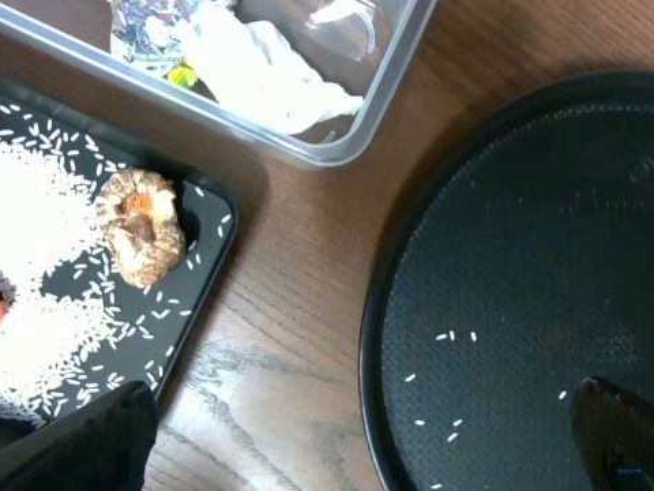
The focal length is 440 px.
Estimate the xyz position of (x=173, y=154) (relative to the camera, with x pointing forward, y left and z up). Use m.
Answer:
(0.268, 0.089, 0.053)

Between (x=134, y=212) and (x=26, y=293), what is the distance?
0.261 ft

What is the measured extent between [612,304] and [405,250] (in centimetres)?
14.6

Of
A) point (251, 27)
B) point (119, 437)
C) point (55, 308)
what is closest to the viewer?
point (119, 437)

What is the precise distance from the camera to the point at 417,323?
0.272 meters

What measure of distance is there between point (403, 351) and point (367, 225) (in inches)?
3.20

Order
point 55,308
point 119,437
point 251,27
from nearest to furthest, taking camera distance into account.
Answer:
point 119,437 < point 251,27 < point 55,308

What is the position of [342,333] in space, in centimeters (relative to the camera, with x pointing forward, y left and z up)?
(27.5, -1.0, -5.5)

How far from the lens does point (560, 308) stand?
27.6cm

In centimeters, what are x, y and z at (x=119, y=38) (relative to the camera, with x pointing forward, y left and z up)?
(25.5, 11.5, 11.5)

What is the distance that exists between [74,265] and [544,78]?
314 millimetres

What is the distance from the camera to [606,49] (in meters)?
0.282

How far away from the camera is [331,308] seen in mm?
275

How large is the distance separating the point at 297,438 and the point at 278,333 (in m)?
0.066

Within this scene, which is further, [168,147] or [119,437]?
[168,147]

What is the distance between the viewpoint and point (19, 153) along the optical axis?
26.7 cm

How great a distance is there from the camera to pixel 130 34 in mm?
255

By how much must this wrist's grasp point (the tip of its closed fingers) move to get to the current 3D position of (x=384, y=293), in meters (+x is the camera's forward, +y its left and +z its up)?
(0.175, -0.028, 0.004)

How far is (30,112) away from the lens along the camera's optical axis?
0.878ft

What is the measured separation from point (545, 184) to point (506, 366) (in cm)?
12.0

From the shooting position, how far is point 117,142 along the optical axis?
0.882ft

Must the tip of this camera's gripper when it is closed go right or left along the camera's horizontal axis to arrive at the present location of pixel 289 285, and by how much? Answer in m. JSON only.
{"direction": "left", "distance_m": 0.030}

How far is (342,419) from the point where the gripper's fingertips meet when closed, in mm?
195

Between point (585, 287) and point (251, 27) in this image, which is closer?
point (251, 27)

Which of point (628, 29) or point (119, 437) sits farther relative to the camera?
point (628, 29)

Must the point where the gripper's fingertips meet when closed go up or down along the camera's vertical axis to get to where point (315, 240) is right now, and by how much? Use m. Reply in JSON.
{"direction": "up", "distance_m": 0.037}

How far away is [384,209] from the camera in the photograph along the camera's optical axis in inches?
10.88
